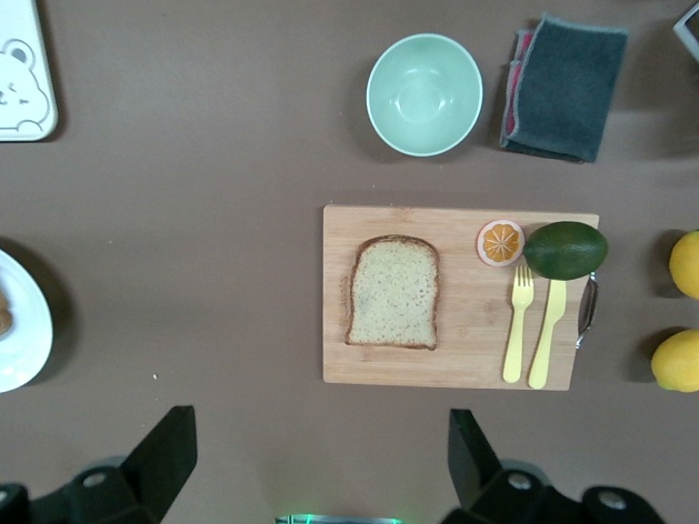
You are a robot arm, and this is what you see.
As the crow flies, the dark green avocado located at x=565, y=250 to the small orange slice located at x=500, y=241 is 8 centimetres.
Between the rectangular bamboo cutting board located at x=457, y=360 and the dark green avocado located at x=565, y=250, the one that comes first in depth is the dark green avocado.
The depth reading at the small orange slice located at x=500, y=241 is 52 centimetres.
